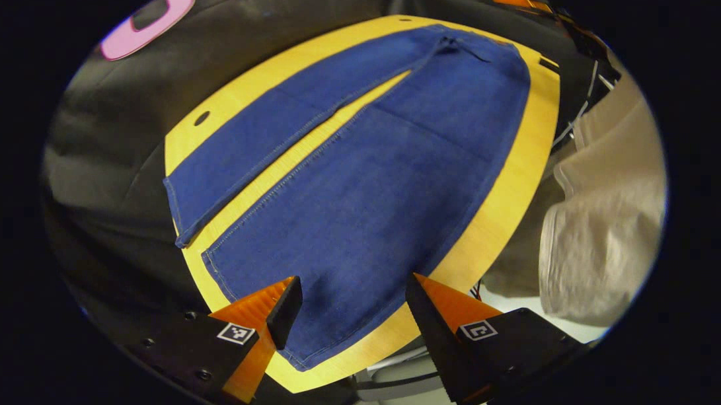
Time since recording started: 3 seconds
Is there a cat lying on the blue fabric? No, there isn't.
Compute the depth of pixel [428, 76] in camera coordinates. 28.4 cm.
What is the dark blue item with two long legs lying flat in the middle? A pair of pants
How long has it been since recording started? It has been 3 seconds since recording started.
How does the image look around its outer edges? The corners fade to black around a rounded, fisheye-style view.
